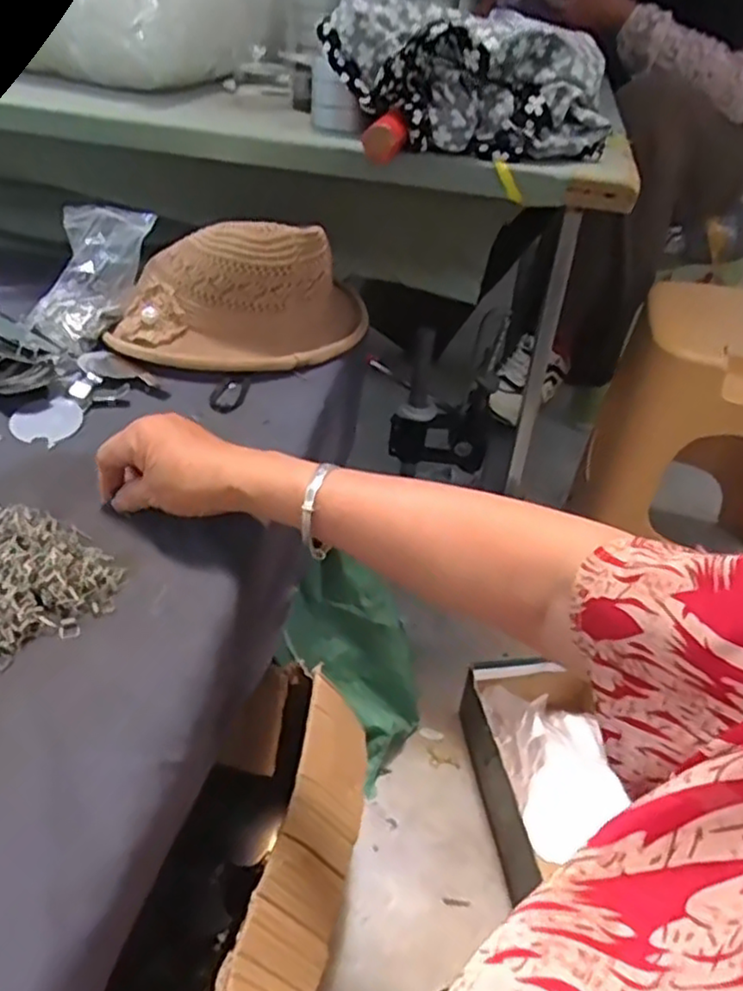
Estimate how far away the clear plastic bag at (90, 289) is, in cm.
67.1
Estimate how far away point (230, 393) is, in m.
0.622
